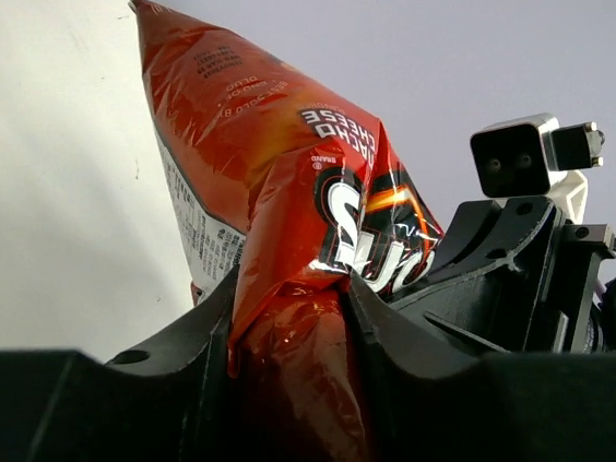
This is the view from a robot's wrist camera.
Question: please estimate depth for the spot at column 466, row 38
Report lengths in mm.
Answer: 534 mm.

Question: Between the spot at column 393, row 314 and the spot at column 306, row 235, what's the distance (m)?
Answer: 0.029 m.

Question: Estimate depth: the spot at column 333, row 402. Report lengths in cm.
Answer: 8.5 cm.

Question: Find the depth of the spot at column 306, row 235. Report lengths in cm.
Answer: 11.0 cm.

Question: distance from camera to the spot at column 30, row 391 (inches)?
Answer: 1.3 in.

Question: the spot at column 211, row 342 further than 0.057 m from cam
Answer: Yes.

